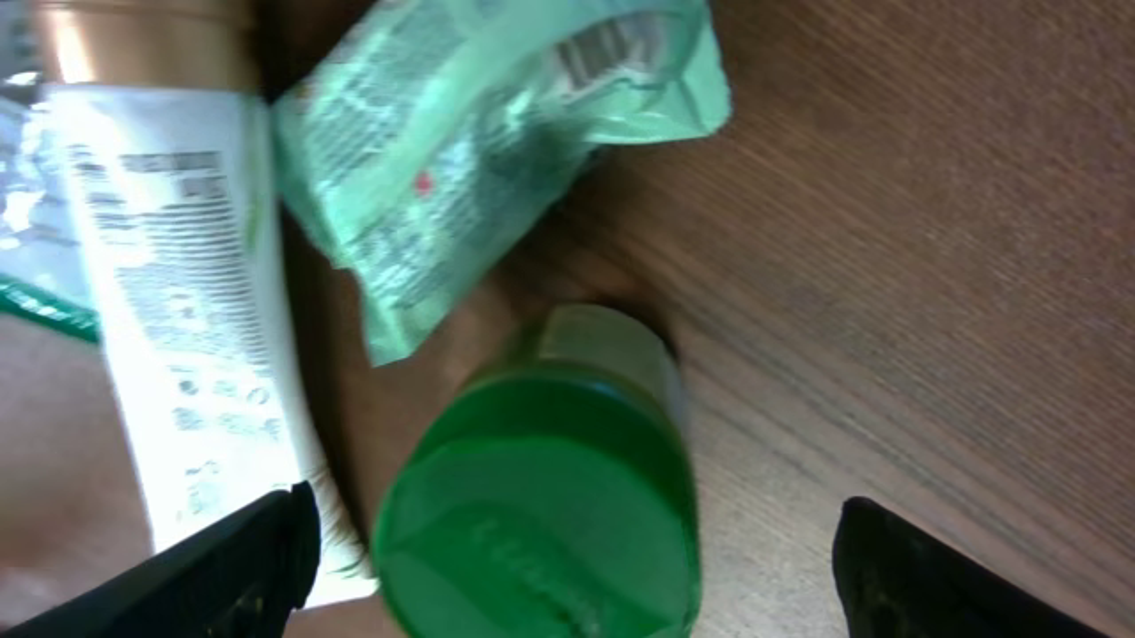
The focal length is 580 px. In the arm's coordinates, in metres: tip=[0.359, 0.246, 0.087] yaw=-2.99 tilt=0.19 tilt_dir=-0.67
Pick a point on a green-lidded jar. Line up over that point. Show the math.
Green-lidded jar: pixel (534, 543)
Where the gripper would land: (567, 500)
Error right in the picture ~ -0.005 m
Error up in the picture ~ -0.008 m
Picture right, in the arm's axes = (cos(yaw), sin(yaw)) = (cos(-2.99), sin(-2.99)) = (-0.989, -0.151)
Picture up, in the arm's axes = (-sin(yaw), cos(yaw)) = (0.151, -0.989)
Move = error right * picture right + error up * picture up = -0.005 * (-0.989, -0.151) + (-0.008) * (0.151, -0.989) = (0.004, 0.009) m
Goal = tip + move = (0.359, 0.246) + (0.004, 0.009) = (0.363, 0.255) m
Length of the move = sqrt(0.004**2 + 0.009**2) = 0.010 m
Lined up before the move (within 0.02 m)? 0.010 < 0.02, so yes
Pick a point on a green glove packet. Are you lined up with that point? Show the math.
Green glove packet: pixel (444, 124)
Where the gripper would land: (567, 500)
Error right in the picture ~ -0.035 m
Error up in the picture ~ 0.065 m
Picture right, in the arm's axes = (cos(yaw), sin(yaw)) = (cos(-2.99), sin(-2.99)) = (-0.989, -0.151)
Picture up, in the arm's axes = (-sin(yaw), cos(yaw)) = (0.151, -0.989)
Move = error right * picture right + error up * picture up = -0.035 * (-0.989, -0.151) + 0.065 * (0.151, -0.989) = (0.044, -0.059) m
Goal = tip + move = (0.359, 0.246) + (0.044, -0.059) = (0.403, 0.187) m
Length of the move = sqrt(0.044**2 + (-0.059)**2) = 0.074 m
Lined up (within 0.02 m)? 0.074 >= 0.02, so no
